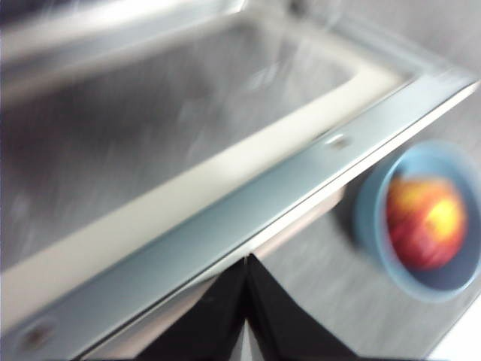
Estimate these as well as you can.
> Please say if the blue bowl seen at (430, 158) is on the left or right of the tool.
right
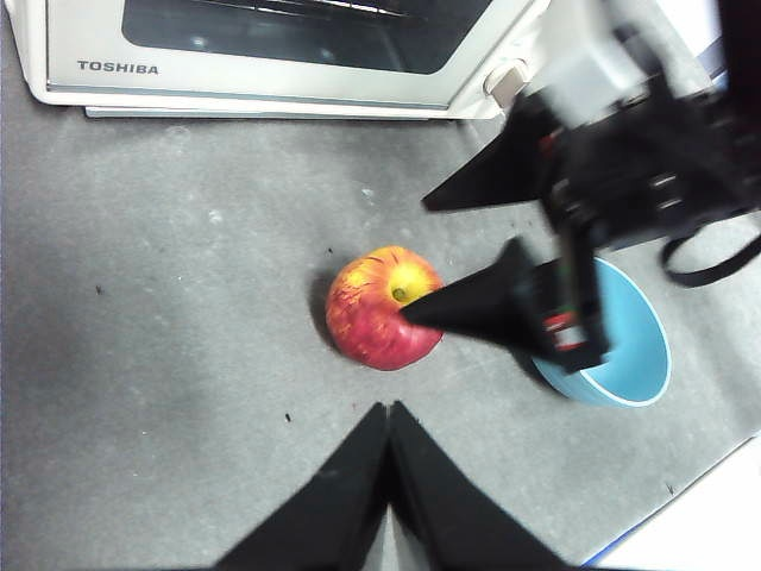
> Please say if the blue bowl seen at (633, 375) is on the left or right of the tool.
right
